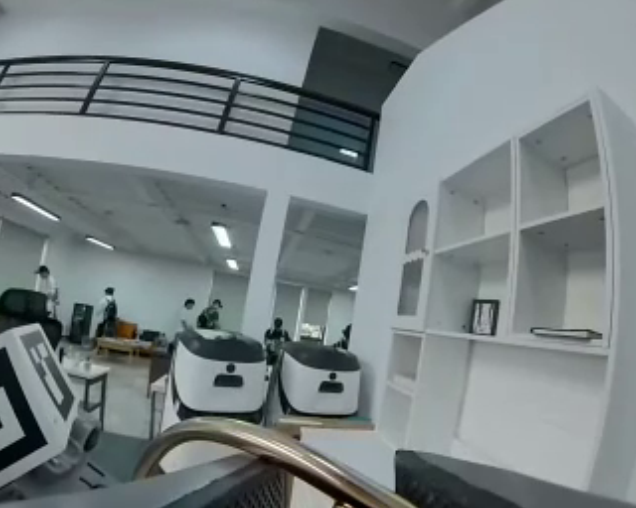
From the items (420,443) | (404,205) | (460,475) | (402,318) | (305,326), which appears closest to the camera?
(460,475)

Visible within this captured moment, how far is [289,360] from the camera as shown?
6.017 ft

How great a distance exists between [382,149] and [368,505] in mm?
3014

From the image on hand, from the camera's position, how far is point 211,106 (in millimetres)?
2935

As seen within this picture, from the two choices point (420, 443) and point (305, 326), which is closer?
point (420, 443)

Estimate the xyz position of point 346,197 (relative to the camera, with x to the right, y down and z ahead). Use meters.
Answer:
(0.267, -0.539, 2.840)

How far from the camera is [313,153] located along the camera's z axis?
9.939 ft

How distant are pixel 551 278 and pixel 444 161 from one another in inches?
44.18

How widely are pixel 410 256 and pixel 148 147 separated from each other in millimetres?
2520

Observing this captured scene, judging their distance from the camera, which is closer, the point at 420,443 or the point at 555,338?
the point at 555,338

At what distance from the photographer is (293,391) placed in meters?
1.708

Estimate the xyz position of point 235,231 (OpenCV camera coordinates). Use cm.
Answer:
(-121.8, -35.1, 444.8)

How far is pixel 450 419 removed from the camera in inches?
39.87

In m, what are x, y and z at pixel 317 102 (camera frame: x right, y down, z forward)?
(-0.030, -1.692, 3.250)

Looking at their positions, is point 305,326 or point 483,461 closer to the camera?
point 483,461

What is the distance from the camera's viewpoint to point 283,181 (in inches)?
107.59

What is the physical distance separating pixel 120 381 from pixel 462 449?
211.33 inches

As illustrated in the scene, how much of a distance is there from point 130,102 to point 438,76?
285.3 cm

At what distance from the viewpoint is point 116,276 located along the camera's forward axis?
20.371 ft

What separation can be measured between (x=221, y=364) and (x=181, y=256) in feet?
16.179

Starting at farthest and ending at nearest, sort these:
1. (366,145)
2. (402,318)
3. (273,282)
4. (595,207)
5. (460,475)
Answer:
(366,145) > (273,282) > (402,318) > (595,207) > (460,475)

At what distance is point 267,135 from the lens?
9.942 feet

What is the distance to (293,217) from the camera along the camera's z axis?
3425 millimetres
